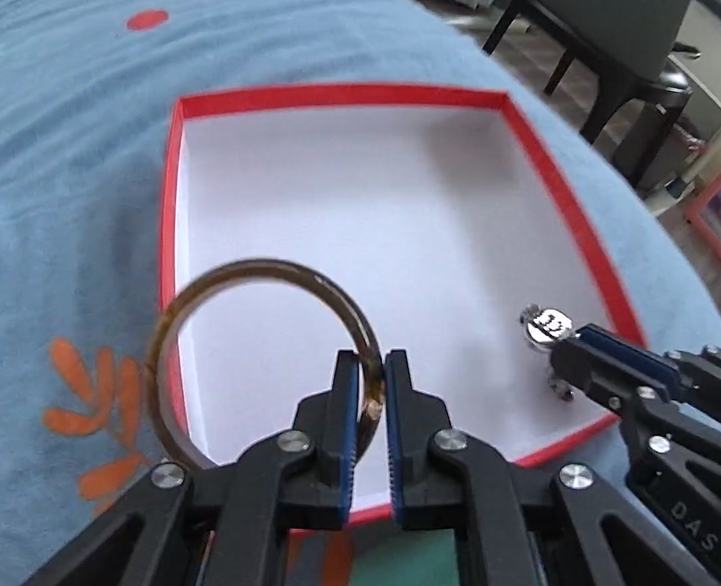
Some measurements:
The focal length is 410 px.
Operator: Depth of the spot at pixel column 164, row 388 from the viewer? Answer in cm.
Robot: 11.7 cm
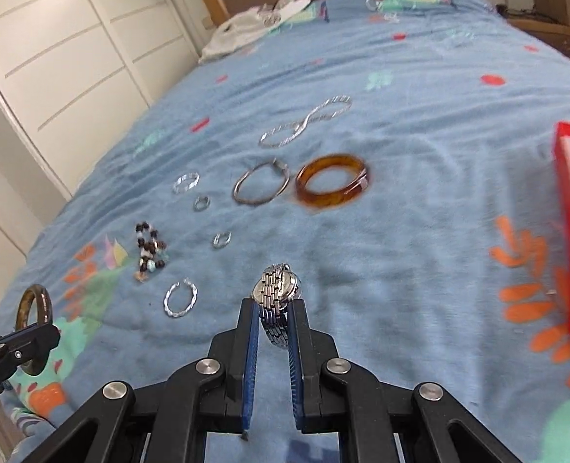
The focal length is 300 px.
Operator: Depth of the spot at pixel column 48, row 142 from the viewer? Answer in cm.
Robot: 92.6 cm
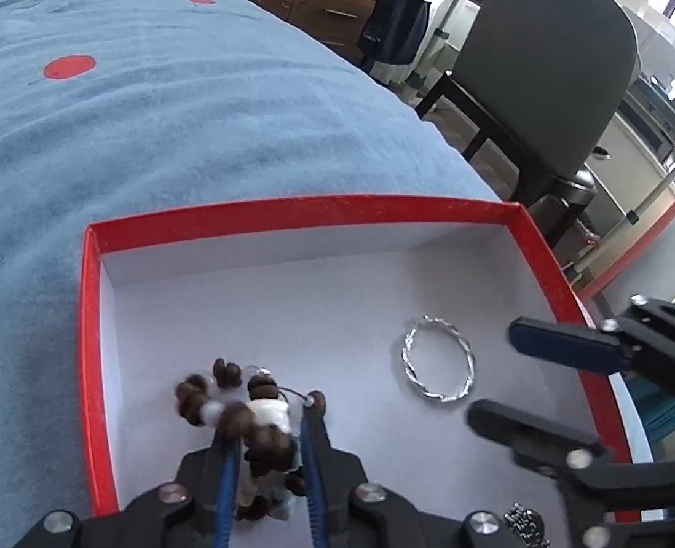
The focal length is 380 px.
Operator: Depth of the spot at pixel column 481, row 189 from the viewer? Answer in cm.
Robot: 30.1 cm
